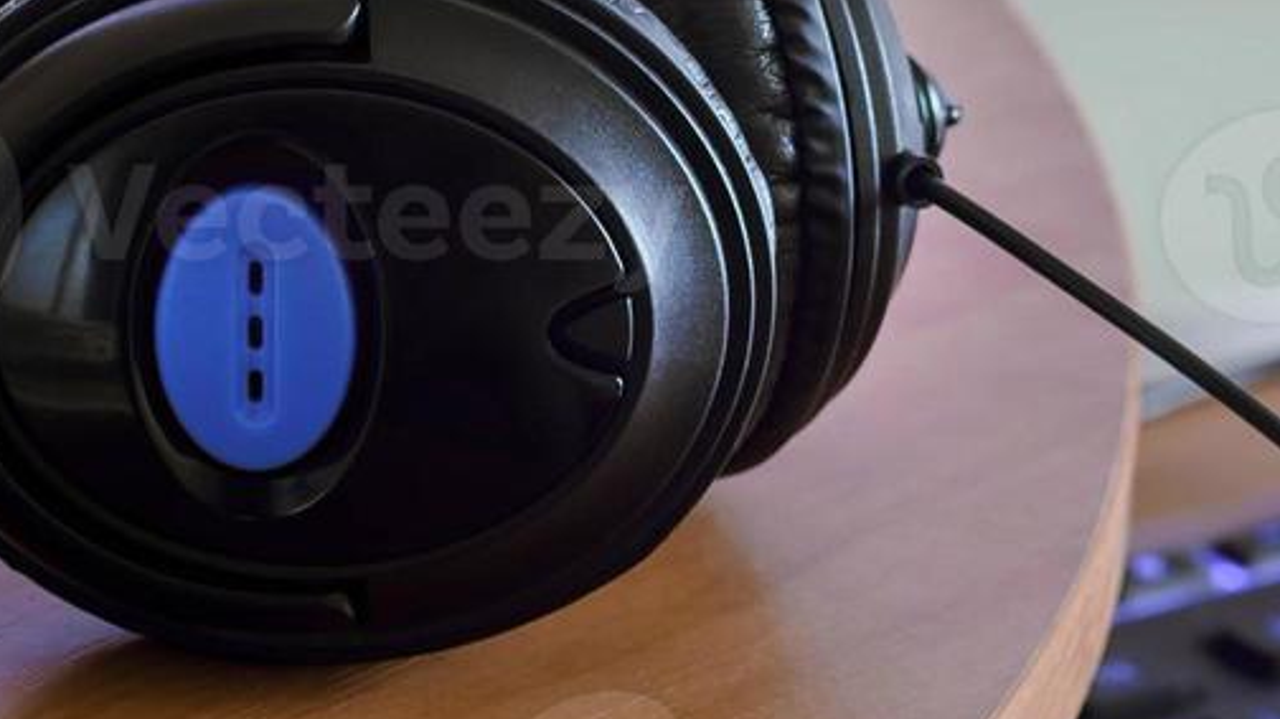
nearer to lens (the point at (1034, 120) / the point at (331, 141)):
the point at (331, 141)
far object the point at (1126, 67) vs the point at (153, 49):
the point at (1126, 67)
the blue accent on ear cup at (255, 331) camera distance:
63.6 centimeters
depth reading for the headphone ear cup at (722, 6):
66.6 centimeters
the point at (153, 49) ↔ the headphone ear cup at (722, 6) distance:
7.0 centimeters
